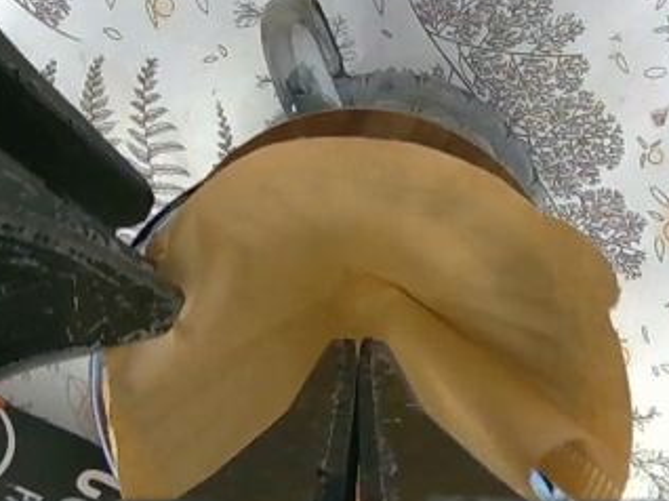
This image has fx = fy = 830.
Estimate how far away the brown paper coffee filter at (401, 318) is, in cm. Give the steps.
Physical size ≈ 7.8 cm
Edge pixels: (179, 318), (609, 318)
Size in pixels = 609 - 179 = 430 px
Distance from the camera = focal length × physical size / size in pixels = 830 × 7.8 / 430 = 15.1 cm
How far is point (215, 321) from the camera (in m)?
0.154
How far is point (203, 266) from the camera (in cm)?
15.0
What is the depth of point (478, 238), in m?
0.144
